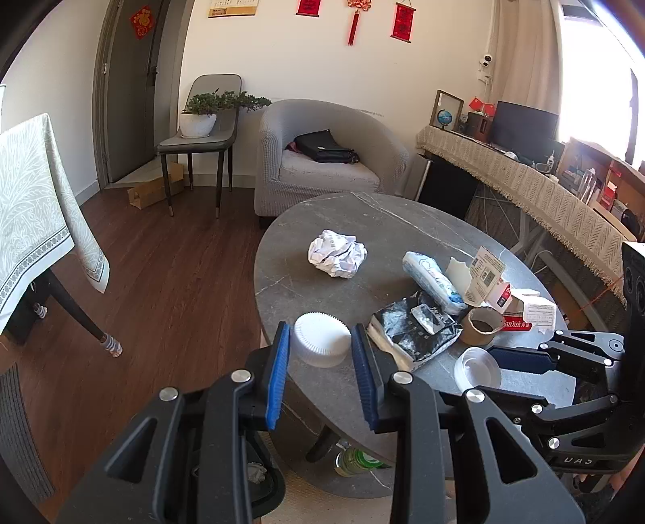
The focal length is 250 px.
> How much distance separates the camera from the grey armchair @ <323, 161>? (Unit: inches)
46.4 in
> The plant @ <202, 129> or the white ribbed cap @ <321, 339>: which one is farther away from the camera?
the plant
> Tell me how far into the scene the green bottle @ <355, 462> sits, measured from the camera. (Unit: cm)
29.6 cm
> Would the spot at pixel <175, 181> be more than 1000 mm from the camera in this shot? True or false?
true
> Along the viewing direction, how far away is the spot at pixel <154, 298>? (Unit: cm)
78.8 cm
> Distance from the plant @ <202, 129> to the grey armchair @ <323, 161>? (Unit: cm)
70.4 cm
